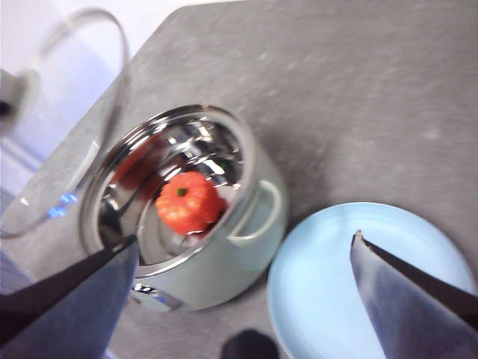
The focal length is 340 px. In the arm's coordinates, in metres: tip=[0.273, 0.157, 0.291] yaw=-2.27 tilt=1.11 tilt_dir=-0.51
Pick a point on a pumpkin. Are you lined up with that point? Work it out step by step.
Pumpkin: at (188, 203)
Where the gripper would land, going straight down: below the image
Error right in the image ≈ -0.130 m
Error up in the image ≈ 0.165 m
Image right, in the arm's axes = (cos(yaw), sin(yaw)) = (cos(-2.27), sin(-2.27)) = (-0.644, -0.765)
Image up, in the arm's axes = (-sin(yaw), cos(yaw)) = (0.765, -0.644)
Move = error right × image right + error up × image up = -0.130 × (-0.644, -0.765) + 0.165 × (0.765, -0.644) = (0.210, -0.007) m
Target = tip + move = (0.273, 0.157) + (0.210, -0.007) = (0.483, 0.150) m
Length of the move = √(0.210² + (-0.007)²) = 0.210 m
Lined up (within 0.02 m)? 0.210 ≥ 0.02, so no
